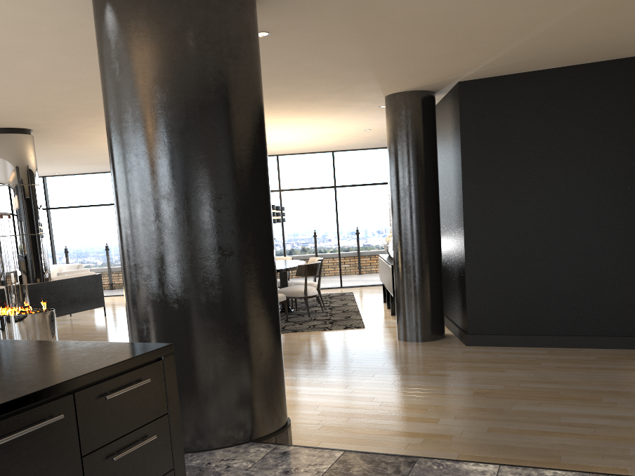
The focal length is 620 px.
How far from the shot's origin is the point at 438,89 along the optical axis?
681 cm

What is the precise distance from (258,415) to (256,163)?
143 centimetres

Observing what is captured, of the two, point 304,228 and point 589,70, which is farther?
point 304,228

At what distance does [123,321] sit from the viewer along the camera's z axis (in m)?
10.0

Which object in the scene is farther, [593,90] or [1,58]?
[593,90]

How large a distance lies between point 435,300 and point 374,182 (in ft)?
19.2

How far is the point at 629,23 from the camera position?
4.72 metres

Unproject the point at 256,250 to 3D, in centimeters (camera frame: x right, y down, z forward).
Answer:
(-34, 8, 353)

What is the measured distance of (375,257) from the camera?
41.1 ft

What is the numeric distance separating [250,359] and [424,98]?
4.26 m

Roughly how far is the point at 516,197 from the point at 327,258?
6598 mm

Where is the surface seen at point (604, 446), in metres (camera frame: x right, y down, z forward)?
(1.71, 1.24, 3.57)

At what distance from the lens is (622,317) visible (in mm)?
5924

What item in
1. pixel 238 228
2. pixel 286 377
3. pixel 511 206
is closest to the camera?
pixel 238 228

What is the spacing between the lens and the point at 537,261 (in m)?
6.21

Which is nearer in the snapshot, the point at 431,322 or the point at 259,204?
the point at 259,204

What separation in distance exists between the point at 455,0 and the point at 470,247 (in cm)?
304

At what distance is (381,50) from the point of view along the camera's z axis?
5.04m

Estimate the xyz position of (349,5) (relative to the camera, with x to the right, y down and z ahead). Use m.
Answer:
(0.20, -1.41, 3.93)

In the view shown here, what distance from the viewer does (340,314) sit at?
9.12 metres

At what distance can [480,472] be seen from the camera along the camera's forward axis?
9.29 feet

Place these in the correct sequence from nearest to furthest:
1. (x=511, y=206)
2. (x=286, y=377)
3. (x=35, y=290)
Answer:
1. (x=286, y=377)
2. (x=511, y=206)
3. (x=35, y=290)

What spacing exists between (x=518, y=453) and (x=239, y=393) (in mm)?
1690
